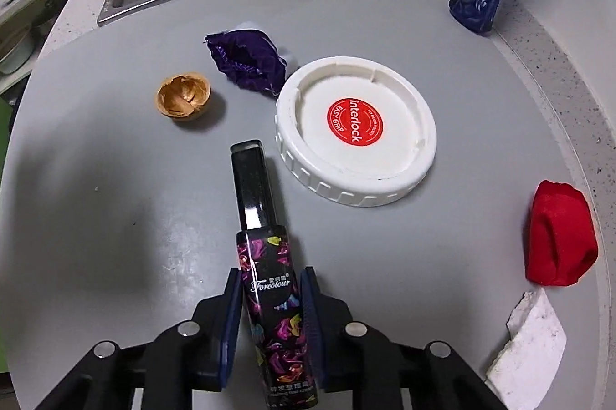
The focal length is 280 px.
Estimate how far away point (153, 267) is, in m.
0.135
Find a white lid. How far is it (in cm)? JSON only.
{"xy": [356, 136], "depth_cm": 14.5}
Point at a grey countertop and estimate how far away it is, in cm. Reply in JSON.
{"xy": [96, 195], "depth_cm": 14.9}
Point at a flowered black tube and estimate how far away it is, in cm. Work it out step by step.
Location: (274, 273)
Edges: (243, 281), (295, 272)
Span in pixels = sqrt((295 - 243)^2 + (281 - 272)^2) = 53 px
Actual span ≈ 2.2 cm
Distance from the camera = focal length * actual span / span in pixels = 280 * 2.2 / 53 = 11.6 cm
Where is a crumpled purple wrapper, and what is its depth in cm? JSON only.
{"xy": [247, 59], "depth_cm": 14.9}
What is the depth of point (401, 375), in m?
0.063
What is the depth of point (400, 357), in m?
0.067
